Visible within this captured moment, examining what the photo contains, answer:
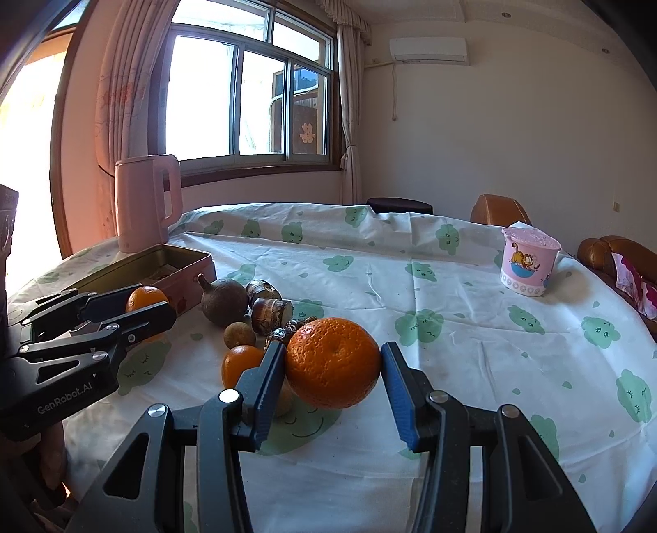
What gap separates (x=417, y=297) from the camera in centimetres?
28.3

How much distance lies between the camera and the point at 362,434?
135 millimetres

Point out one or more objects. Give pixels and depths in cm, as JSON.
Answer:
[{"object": "dimpled mandarin", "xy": [333, 363], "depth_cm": 10.3}]

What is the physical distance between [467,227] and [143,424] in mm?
495

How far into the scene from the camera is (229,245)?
44.3 centimetres

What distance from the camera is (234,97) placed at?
1214 mm

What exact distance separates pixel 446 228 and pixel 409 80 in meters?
2.478

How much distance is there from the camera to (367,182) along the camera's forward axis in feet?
8.212

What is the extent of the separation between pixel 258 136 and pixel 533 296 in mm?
1872

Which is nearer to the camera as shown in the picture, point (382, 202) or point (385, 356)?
point (385, 356)

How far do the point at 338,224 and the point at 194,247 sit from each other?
28.3cm

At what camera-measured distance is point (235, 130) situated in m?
1.324

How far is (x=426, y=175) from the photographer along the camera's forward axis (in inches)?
85.83

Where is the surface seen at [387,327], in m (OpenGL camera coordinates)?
(0.053, -0.043, -0.233)

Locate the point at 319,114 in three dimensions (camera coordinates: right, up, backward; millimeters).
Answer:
(-116, 1606, -2017)

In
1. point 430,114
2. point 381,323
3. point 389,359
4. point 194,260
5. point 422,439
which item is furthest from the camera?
point 430,114

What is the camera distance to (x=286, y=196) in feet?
5.963

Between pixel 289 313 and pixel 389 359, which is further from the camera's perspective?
pixel 289 313
